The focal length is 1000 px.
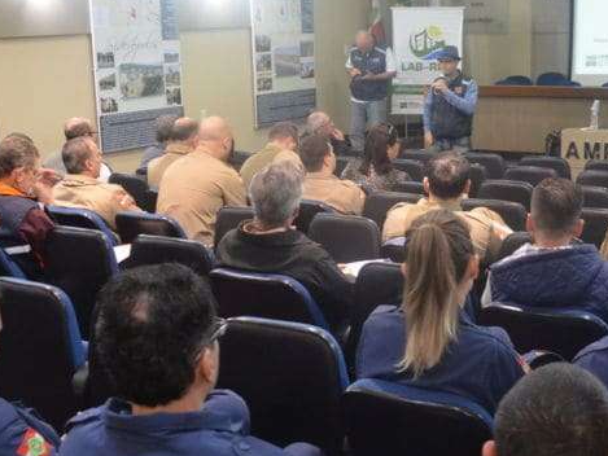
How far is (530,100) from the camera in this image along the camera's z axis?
1031cm

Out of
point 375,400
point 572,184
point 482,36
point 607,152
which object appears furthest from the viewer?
point 482,36

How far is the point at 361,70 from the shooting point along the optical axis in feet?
35.9

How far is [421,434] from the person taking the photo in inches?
89.5

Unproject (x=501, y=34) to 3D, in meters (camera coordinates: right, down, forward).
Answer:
(2.31, -2.27, 11.72)

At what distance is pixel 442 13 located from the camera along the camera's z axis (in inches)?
430

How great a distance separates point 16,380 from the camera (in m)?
3.39

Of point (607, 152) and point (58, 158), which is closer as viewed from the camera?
point (58, 158)

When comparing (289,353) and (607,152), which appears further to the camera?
(607,152)

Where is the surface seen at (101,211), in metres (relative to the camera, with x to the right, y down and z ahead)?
(-1.06, -0.08, 5.33)

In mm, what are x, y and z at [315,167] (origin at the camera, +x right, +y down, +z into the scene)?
(66, -329, 5511)

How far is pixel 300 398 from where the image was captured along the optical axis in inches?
108

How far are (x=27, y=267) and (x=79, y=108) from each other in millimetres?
4481

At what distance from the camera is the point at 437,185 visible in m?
4.24

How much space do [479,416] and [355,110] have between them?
9.15 meters

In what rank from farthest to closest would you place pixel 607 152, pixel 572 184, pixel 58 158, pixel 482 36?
pixel 482 36 > pixel 607 152 > pixel 58 158 > pixel 572 184

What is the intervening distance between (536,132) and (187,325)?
904cm

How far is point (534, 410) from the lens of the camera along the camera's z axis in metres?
1.44

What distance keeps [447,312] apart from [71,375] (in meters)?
1.41

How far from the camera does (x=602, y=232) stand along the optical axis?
16.1ft

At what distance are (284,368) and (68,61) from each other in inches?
256

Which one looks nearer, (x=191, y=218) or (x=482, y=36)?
(x=191, y=218)

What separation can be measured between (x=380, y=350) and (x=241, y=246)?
48.4 inches
